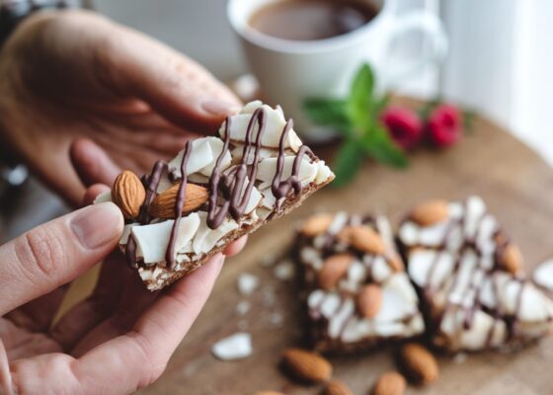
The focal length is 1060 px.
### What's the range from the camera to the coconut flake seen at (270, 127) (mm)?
365 mm

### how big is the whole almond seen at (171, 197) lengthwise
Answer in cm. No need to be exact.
2 cm

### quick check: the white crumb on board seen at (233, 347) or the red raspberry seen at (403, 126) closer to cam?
The white crumb on board

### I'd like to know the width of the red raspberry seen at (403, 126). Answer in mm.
16 mm

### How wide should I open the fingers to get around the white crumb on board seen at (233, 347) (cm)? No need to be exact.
1 cm

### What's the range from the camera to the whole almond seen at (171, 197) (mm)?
353 mm

